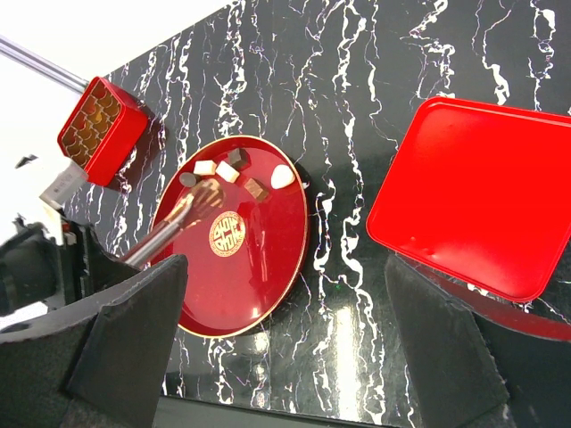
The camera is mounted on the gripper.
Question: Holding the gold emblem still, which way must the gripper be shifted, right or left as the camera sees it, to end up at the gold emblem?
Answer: left

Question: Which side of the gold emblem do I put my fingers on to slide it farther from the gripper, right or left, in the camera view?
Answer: right

